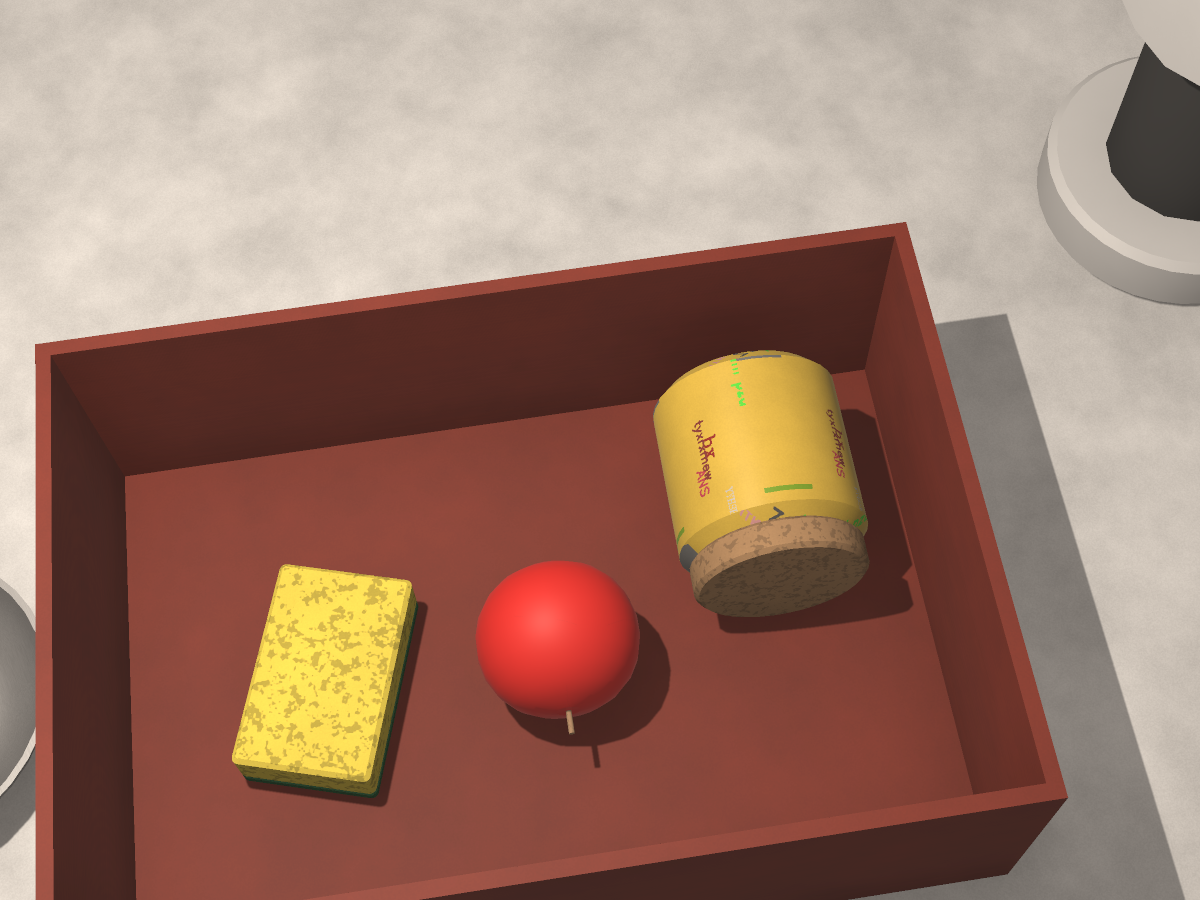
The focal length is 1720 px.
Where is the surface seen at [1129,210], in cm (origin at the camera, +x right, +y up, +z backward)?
(26.3, 11.9, -85.5)

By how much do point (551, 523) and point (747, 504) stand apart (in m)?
0.125

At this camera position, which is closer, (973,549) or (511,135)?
(973,549)

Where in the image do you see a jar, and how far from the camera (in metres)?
(761, 484), 0.733 metres

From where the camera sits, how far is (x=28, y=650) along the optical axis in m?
0.778

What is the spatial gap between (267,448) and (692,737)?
9.79 inches

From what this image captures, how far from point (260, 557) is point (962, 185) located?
41.1 cm

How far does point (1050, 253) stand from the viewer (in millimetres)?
886

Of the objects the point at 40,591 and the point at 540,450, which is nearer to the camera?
the point at 40,591

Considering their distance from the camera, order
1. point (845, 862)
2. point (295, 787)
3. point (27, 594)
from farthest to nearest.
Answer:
point (27, 594), point (295, 787), point (845, 862)

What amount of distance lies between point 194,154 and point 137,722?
320 mm

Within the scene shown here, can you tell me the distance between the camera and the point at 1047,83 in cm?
93.6

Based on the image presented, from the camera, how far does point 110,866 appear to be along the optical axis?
2.329ft

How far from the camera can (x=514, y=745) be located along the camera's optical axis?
2.528 feet

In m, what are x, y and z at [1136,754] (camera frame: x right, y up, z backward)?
(0.239, -0.135, -0.765)

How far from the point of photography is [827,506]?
2.412ft

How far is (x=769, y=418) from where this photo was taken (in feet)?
2.450

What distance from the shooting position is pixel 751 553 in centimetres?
72.6
